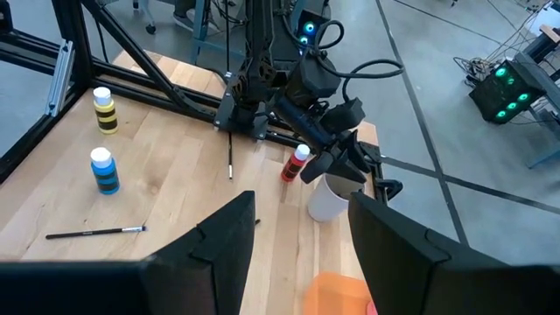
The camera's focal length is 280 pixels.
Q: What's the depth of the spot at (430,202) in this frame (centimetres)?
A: Depth: 199.8 cm.
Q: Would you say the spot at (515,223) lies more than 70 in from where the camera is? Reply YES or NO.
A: YES
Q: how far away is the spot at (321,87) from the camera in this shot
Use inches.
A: Its depth is about 16.0 in.
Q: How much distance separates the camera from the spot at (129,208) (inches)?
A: It's about 19.8 in away.
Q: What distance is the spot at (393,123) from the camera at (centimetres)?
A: About 245.1 cm from the camera.
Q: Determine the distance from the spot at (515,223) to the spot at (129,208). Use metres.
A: 2.681 m or so.
